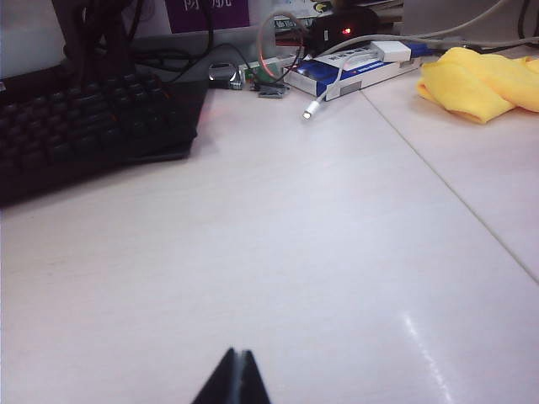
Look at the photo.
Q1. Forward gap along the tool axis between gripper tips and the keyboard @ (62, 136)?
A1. 11.6in

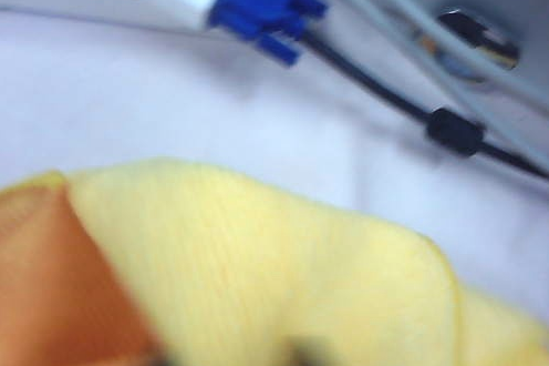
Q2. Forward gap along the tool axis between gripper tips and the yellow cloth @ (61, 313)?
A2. 1.0in

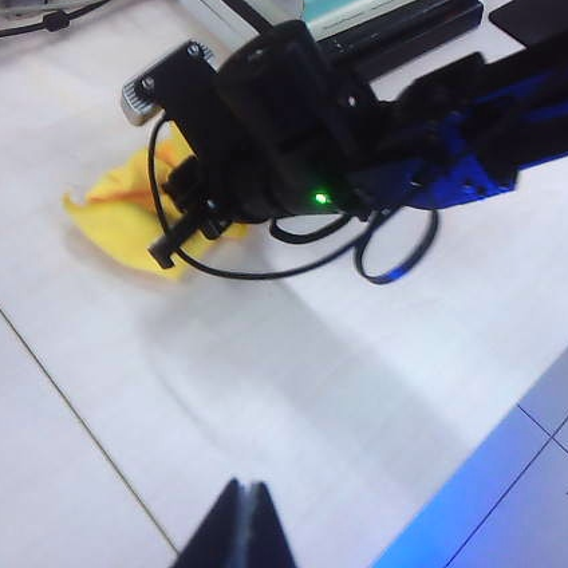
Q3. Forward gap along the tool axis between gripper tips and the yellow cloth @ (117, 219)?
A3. 13.9in

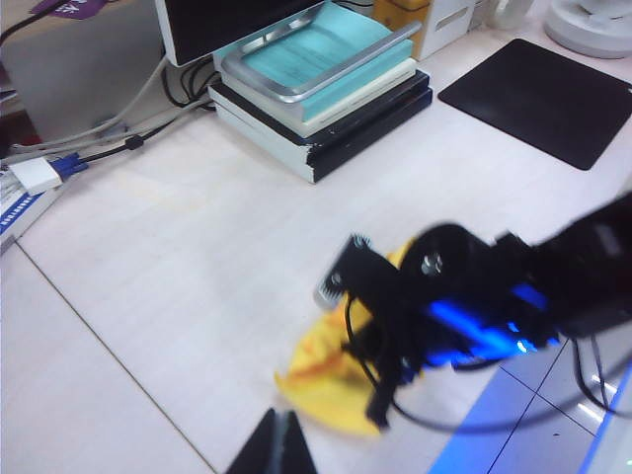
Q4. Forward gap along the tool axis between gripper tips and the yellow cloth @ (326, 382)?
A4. 9.5in

